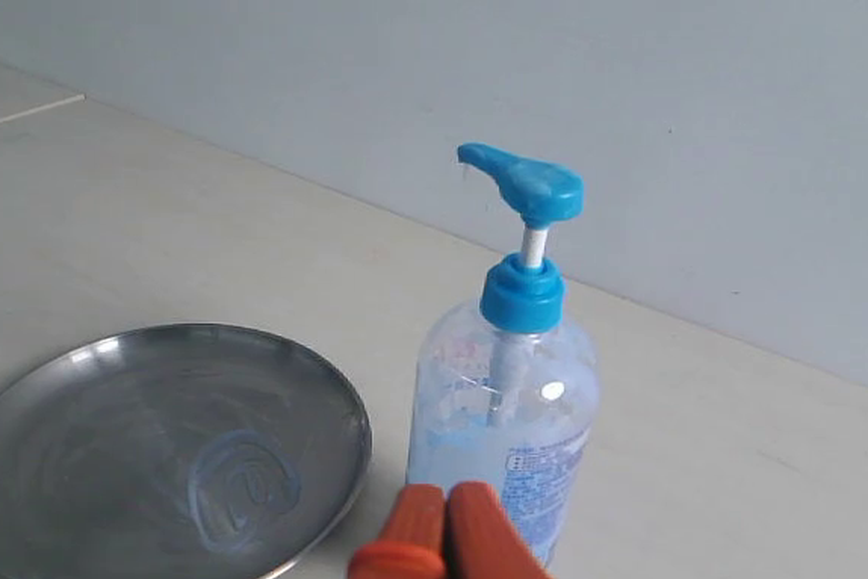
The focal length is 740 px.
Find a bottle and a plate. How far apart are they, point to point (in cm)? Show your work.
Bottle: pixel (507, 384), depth: about 32.0 cm
Plate: pixel (161, 467), depth: about 47.8 cm
Difference in the image plane: about 21.6 cm
Depth difference = 47.8 - 32.0 = 15.8 cm
Straight-line distance = sqrt(difference in the image plane^2 + depth difference^2) = sqrt(21.6^2 + 15.8^2) = 26.8 cm
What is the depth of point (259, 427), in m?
0.513
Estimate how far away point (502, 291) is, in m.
0.315
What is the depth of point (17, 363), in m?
0.546
